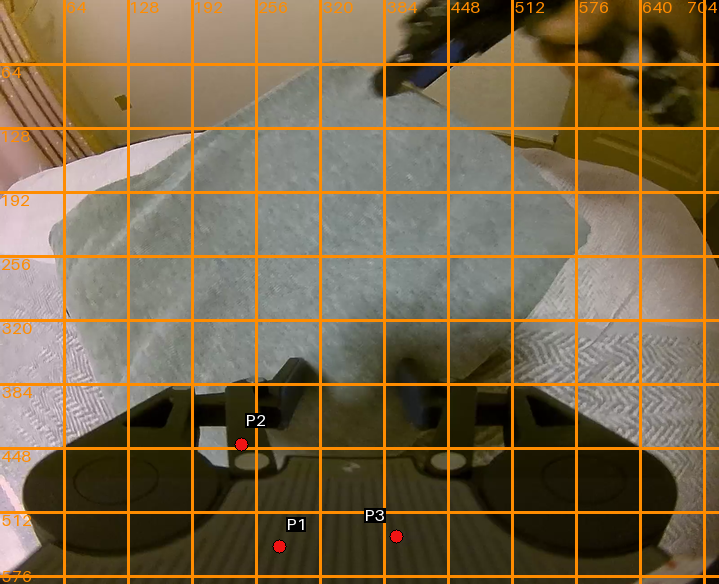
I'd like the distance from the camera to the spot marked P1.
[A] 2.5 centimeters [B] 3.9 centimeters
B
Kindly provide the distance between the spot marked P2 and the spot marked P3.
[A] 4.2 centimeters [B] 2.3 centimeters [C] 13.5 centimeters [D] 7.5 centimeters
A
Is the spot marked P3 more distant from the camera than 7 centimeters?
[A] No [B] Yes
A
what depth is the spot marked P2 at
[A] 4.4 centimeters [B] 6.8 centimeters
B
